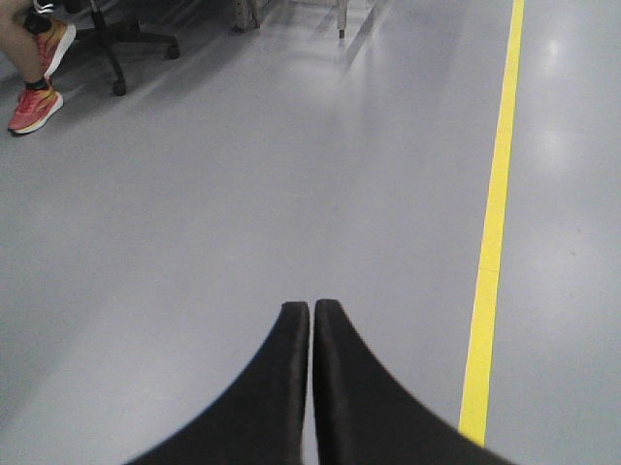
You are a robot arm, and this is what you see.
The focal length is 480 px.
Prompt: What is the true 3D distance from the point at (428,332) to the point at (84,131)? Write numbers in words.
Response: one hundred fifty-four centimetres

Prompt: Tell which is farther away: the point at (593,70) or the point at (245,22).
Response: the point at (245,22)

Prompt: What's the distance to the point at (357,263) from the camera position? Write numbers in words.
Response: one hundred thirty-nine centimetres

